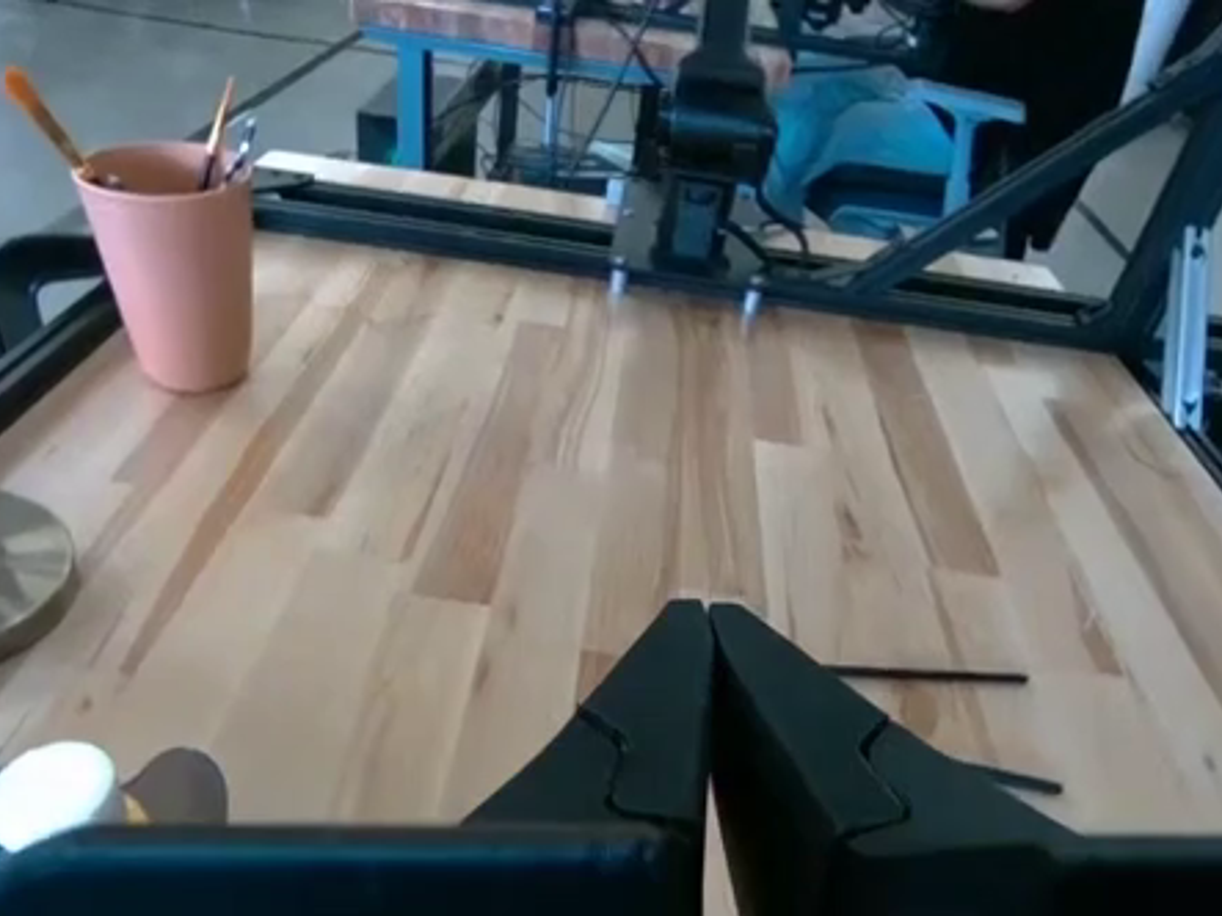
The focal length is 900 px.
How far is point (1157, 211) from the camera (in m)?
0.672
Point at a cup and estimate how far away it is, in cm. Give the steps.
Position in the image: (172, 230)
Edges: (149, 143), (229, 384)
Size in pixels = √((229 − 149)² + (384 − 143)²) = 254 px
Real size ≈ 13.6 cm
Depth = focal length × real size ÷ size in pixels = 900 × 13.6 ÷ 254 = 48.2 cm
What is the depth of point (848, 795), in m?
0.062
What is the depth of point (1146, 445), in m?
0.624
